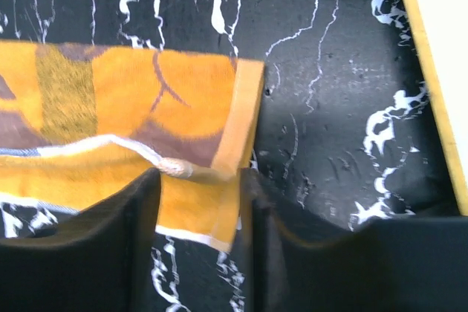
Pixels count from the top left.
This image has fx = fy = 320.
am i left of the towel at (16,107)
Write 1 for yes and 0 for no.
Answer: 0
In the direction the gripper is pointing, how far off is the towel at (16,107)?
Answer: 9.7 centimetres in the pointing direction.
